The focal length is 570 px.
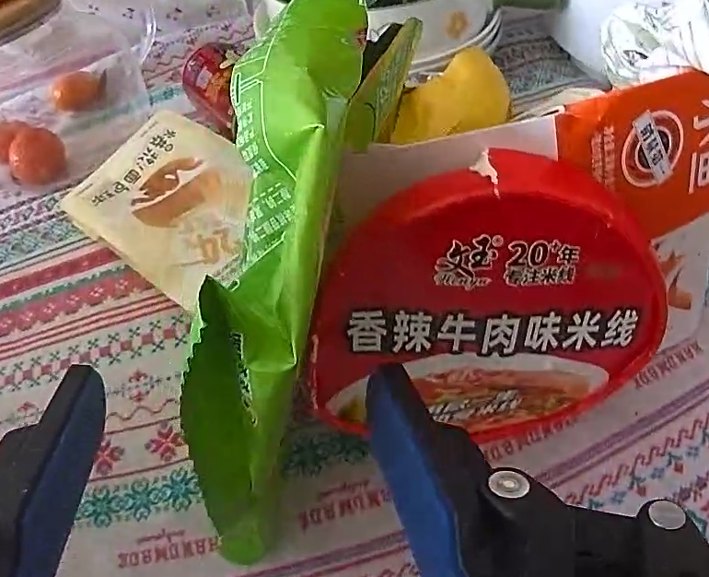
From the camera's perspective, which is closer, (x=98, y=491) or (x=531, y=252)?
(x=531, y=252)

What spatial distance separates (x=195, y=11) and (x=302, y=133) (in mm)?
411

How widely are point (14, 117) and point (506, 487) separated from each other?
42.7cm

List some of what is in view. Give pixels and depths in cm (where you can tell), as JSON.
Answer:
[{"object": "red noodle-bowl lid", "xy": [491, 291], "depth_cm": 15.3}, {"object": "red can", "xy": [212, 76], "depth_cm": 31.9}, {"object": "orange torn box", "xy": [647, 153], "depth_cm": 14.6}, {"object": "glass jar", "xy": [50, 81]}, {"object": "green snack bag", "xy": [281, 245], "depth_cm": 10.7}, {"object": "beige sachet", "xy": [160, 209], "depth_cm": 28.9}]

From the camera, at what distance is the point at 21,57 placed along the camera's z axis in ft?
0.954

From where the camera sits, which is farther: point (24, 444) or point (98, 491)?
point (98, 491)

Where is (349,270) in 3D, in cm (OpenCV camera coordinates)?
(-0.1, -0.5, 14.8)

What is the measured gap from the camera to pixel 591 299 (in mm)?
154

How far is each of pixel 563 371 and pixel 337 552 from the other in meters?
0.098

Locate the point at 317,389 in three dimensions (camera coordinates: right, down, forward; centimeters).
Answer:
(-1.1, 3.1, 17.4)

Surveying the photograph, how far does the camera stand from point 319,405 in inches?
7.05

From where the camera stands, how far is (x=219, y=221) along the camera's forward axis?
0.282 metres

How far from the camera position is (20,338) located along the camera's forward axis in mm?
261

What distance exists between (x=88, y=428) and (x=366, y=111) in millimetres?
99

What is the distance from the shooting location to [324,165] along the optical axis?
0.111 meters

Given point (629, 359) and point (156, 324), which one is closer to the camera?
point (629, 359)

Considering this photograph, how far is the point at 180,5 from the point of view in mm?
437

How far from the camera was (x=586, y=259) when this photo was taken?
0.146m
